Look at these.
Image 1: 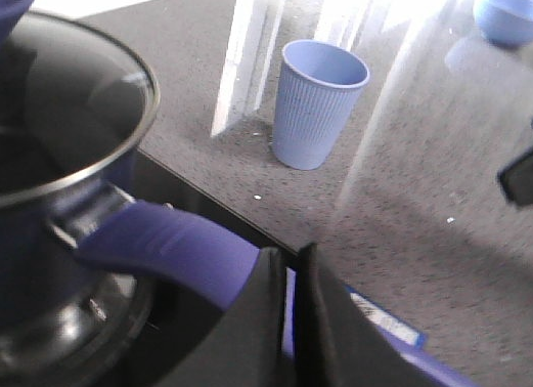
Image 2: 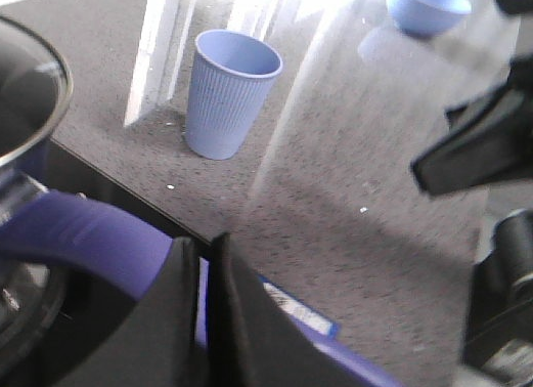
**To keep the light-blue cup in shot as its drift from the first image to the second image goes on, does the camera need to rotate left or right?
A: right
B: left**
B

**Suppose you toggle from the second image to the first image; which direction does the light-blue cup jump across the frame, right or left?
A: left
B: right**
B

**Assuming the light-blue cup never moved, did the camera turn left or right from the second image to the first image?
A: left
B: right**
A

